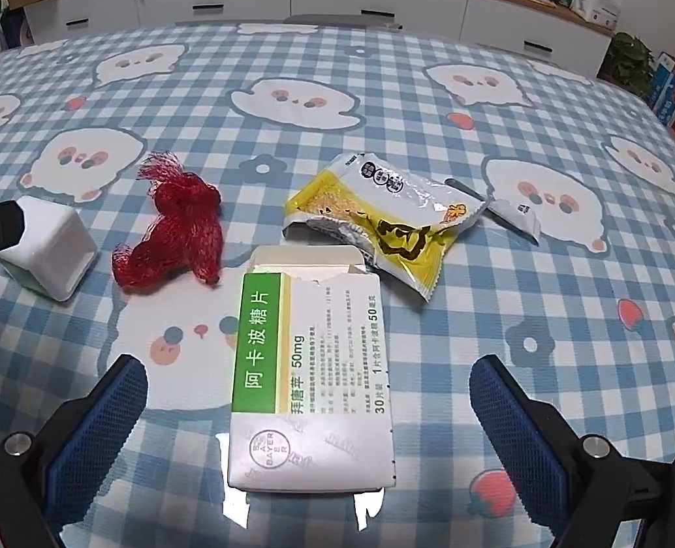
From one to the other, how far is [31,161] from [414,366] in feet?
1.020

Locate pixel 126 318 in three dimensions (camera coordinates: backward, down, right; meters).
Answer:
(-0.181, 0.023, -0.104)

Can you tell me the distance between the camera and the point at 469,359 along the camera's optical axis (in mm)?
184

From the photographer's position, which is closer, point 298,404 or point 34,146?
point 298,404

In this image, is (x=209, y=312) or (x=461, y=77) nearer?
(x=209, y=312)

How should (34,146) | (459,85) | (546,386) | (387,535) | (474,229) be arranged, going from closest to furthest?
(387,535) → (546,386) → (474,229) → (34,146) → (459,85)

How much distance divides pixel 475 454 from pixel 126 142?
29.5 centimetres

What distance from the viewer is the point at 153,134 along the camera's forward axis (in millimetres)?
262

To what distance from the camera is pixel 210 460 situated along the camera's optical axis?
14.9 cm

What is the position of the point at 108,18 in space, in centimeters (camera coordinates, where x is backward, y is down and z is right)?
(-108.1, -93.4, -83.6)

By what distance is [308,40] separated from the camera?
363mm

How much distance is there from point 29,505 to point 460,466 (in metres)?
0.158

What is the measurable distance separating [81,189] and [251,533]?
23.1 centimetres

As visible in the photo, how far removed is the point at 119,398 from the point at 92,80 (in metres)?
0.365

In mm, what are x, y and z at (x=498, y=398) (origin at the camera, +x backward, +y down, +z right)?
(-96, 33, 42)

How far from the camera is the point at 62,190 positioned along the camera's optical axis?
0.226 meters

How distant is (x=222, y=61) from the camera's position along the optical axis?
1.078 feet

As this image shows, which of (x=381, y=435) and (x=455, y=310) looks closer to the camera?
(x=381, y=435)

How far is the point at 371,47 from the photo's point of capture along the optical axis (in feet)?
1.188

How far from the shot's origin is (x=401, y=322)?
0.193 metres

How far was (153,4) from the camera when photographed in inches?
41.53

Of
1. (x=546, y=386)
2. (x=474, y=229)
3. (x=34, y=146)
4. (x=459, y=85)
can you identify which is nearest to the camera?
(x=546, y=386)

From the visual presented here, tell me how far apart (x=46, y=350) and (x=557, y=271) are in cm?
28.8
